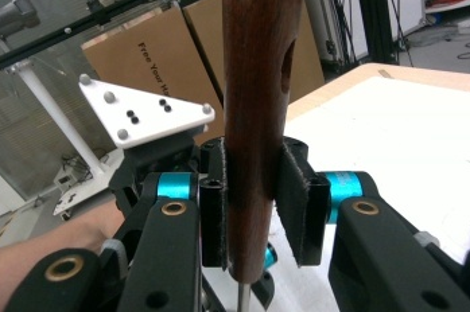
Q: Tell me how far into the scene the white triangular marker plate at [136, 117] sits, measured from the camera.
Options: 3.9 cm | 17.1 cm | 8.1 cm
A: 17.1 cm
